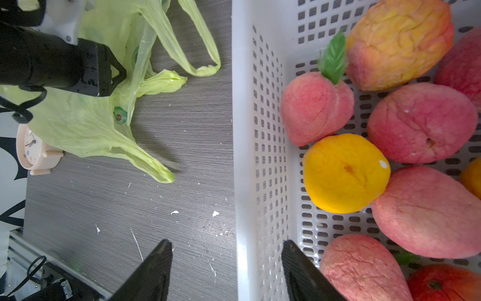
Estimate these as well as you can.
Q: A gripper heading camera-left to come level with the peach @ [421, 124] halts here. Which error is this, overshot or stopped short?
A: overshot
Q: Turn this picture upside down. Is the peach then on the right or left of the yellow fruit @ [346, 166]?
A: left
